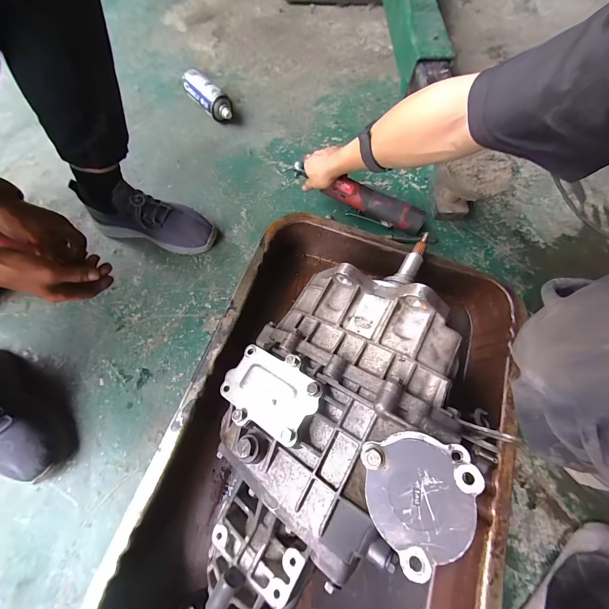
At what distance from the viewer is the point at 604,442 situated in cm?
17.5

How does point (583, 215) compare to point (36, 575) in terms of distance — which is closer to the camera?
point (36, 575)

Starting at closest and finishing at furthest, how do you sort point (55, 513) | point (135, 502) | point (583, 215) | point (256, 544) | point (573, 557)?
point (256, 544) < point (135, 502) < point (573, 557) < point (55, 513) < point (583, 215)

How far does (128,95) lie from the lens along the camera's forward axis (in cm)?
71.7

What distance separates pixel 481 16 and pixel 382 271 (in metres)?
1.02

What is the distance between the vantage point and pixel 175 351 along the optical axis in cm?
50.5

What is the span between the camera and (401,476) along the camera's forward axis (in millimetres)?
211

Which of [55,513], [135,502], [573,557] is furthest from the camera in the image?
[55,513]

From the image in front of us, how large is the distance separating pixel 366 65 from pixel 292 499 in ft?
3.47

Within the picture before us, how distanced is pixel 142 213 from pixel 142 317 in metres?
0.20

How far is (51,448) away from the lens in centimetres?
41.8

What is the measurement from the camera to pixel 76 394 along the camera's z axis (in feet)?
1.57

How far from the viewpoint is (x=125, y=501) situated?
1.387ft

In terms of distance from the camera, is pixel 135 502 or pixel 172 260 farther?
pixel 172 260

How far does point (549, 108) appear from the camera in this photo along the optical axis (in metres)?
0.20

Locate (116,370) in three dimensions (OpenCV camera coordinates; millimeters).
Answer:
(-342, 120, 493)

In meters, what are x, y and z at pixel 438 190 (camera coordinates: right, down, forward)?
(0.278, -0.235, 0.560)

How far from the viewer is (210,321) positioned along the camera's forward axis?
52.4cm

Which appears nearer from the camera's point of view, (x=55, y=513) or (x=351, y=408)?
(x=351, y=408)

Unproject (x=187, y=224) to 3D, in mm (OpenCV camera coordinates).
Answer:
(-233, -160, 541)

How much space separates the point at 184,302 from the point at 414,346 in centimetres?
43.3

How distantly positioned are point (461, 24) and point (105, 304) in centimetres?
125.4

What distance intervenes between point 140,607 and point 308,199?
715mm
